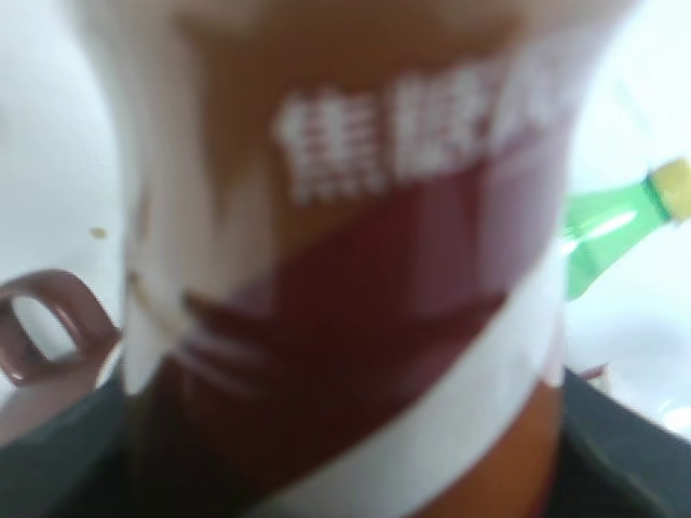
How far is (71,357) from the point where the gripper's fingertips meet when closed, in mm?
98

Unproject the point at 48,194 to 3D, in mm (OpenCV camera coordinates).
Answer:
(-141, -21, 252)

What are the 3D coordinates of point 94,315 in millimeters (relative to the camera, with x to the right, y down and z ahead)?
(-82, 25, 173)

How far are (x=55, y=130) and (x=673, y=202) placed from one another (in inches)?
11.96

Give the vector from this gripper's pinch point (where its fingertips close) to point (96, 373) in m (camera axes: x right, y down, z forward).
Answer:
(-0.070, 0.013, 0.031)

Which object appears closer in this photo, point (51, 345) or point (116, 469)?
point (116, 469)

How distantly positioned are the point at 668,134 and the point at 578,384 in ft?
1.09

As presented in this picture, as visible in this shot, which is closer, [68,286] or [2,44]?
[68,286]

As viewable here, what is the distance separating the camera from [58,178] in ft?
0.85

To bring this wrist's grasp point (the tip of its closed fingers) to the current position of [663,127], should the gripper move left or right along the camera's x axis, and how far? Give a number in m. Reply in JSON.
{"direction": "right", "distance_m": 0.212}

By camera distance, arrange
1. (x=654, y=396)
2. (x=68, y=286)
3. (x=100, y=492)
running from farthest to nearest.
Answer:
1. (x=654, y=396)
2. (x=68, y=286)
3. (x=100, y=492)

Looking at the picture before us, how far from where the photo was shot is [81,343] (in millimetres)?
169

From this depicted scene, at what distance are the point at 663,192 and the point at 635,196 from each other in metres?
0.01

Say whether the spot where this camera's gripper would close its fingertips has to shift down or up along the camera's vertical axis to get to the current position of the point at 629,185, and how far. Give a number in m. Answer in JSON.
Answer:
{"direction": "up", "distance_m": 0.053}

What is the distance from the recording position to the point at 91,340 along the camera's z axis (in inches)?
6.67

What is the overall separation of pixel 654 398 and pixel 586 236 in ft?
0.48

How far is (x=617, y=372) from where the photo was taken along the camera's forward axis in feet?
1.18

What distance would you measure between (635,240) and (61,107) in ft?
0.99

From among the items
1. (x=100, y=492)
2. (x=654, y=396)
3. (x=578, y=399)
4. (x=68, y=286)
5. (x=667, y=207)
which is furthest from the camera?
(x=654, y=396)

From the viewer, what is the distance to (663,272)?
350 mm

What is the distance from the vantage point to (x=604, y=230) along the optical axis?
0.900 feet

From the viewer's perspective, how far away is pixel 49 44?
278mm

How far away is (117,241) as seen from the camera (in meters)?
0.26

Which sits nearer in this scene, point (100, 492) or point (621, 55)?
point (100, 492)

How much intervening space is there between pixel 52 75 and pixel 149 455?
0.858 ft

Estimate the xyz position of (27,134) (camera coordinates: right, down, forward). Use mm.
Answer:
(-154, -50, 256)

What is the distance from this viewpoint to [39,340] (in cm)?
20.4
